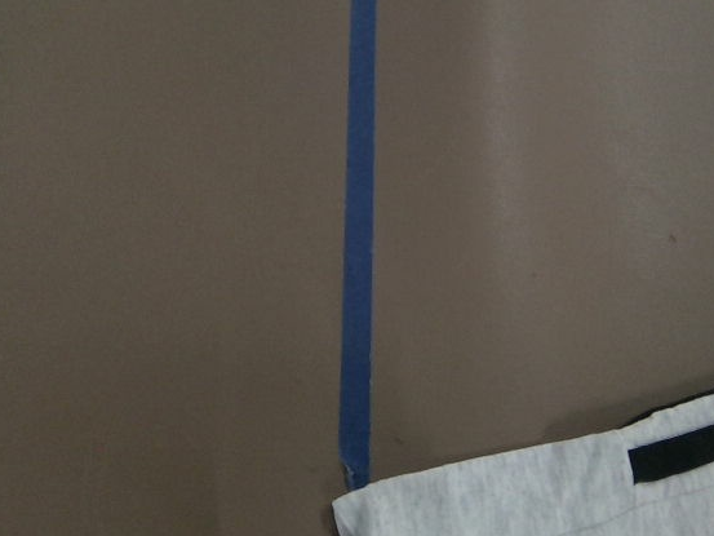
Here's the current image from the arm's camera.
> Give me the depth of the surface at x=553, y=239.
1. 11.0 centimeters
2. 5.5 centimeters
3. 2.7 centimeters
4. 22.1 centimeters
4.
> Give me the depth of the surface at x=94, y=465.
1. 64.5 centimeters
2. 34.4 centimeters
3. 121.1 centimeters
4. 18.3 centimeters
4.
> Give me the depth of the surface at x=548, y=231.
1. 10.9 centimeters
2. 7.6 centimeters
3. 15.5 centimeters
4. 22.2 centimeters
4.
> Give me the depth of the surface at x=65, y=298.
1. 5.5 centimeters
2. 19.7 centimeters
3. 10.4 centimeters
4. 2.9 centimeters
2.
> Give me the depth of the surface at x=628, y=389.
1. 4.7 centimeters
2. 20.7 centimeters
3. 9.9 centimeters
2.
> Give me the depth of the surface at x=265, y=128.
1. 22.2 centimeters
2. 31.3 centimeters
1.
